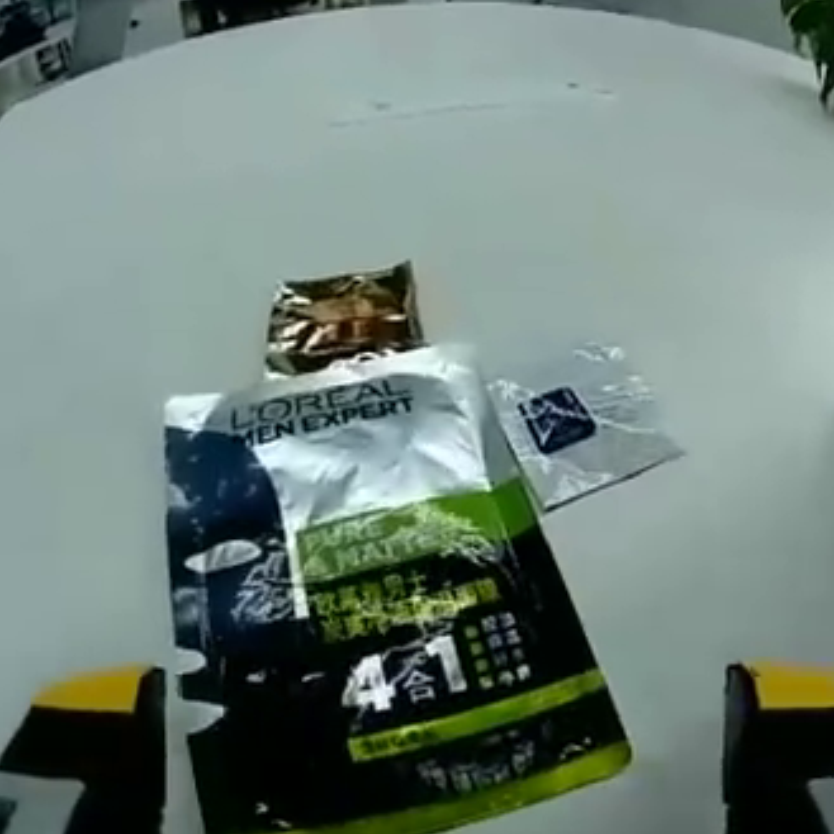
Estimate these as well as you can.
A string stretched from the white round table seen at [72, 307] to the large flat sachet seen at [376, 612] would measure 22.5 centimetres.
The small brown-gold packet is roughly 6.5 centimetres across.
Of the large flat sachet and the small brown-gold packet, the more remote from the camera is the small brown-gold packet.
The range from the camera to the white round table is 22.8 centimetres.
